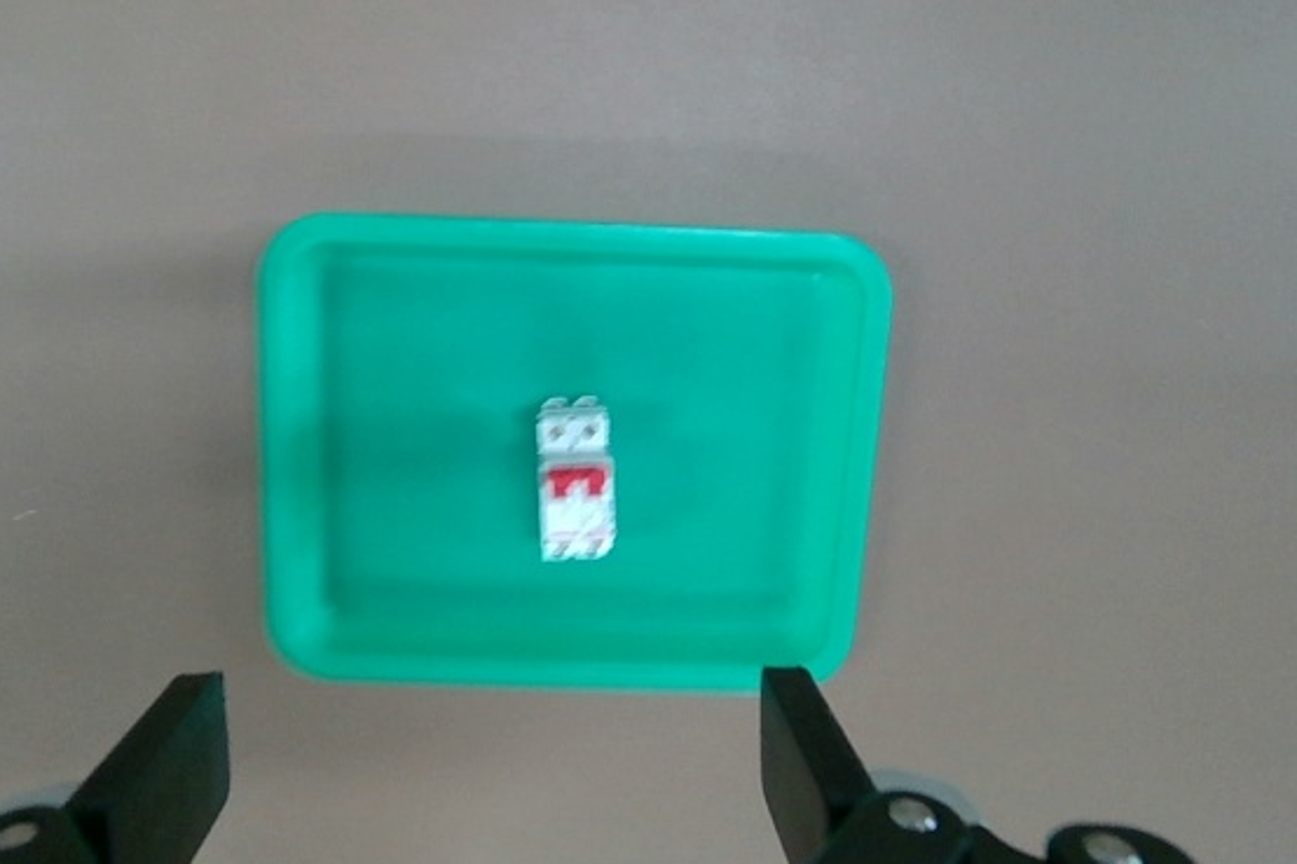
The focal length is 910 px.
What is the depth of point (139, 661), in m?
0.540
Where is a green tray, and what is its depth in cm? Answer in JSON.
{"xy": [420, 338], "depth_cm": 50.5}
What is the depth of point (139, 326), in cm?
50.0
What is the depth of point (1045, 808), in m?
0.567
